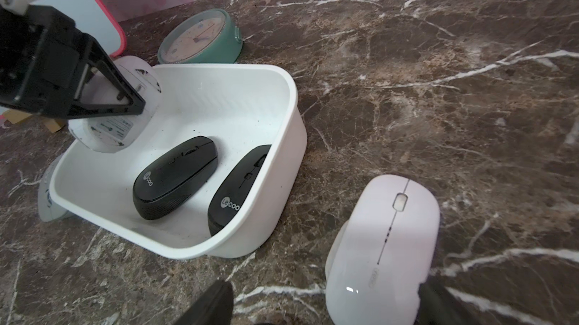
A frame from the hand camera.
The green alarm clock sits 35.4 centimetres from the camera.
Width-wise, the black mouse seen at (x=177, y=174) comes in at 5.2 centimetres.
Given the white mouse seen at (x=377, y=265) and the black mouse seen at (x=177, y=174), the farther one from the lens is the black mouse.
